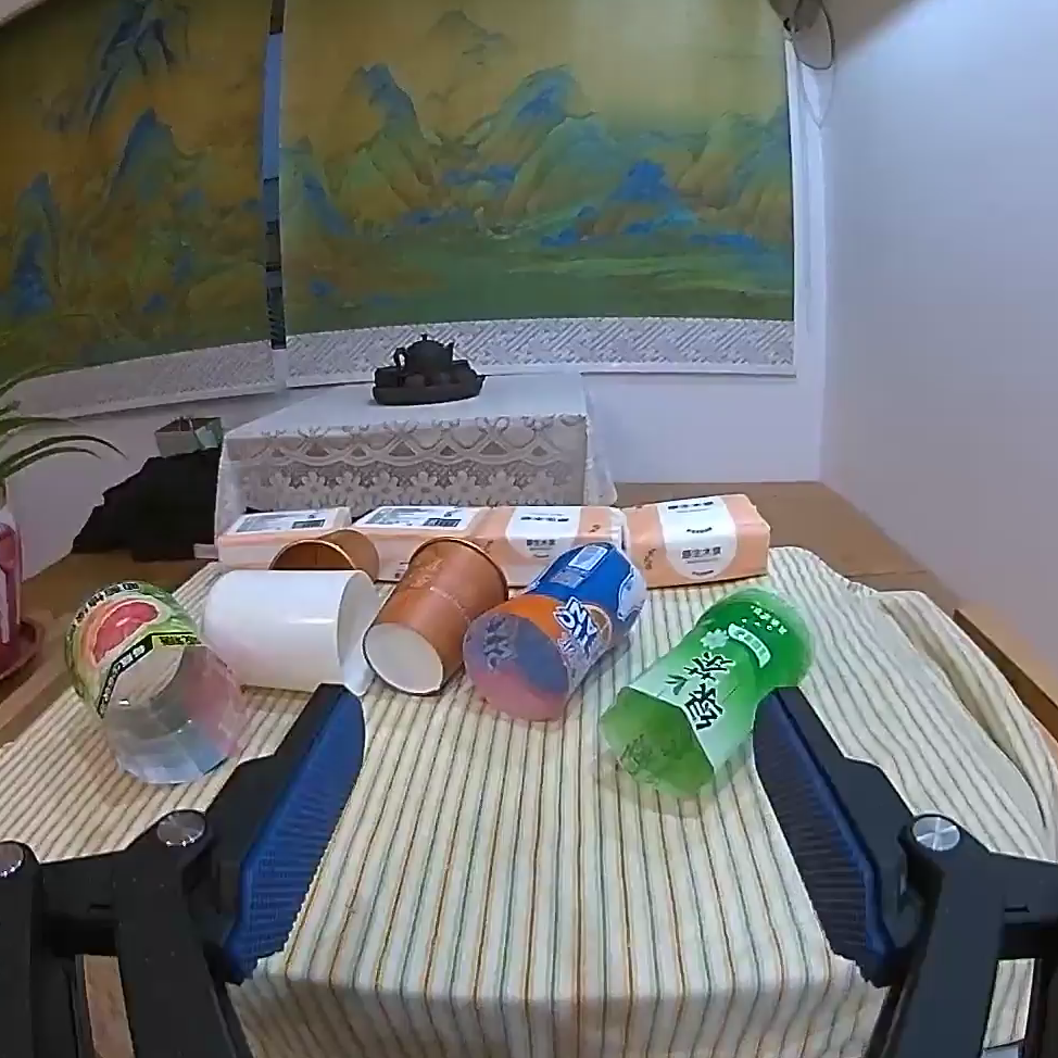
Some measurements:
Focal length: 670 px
Seen from the camera, does reaching the brown paper cup at <437, 617> from its left put the hand between the green cup at <701, 690> and the brown paper cup at <437, 617>?
Answer:
no
If you removed whichever of the brown paper cup at <437, 617> or the cut-down grapefruit-label cup at <147, 674> is further left in the image, which would remain?
Answer:
the brown paper cup
In image terms, which way, right or left, should the gripper shift to go from the green cup at <701, 690> over to the white cup at <288, 630>?
Answer:
left
If you stood where the camera is, facing the same way, which way, left or right, would you turn your head to look straight at the cut-down grapefruit-label cup at <147, 674>?
Answer:
left
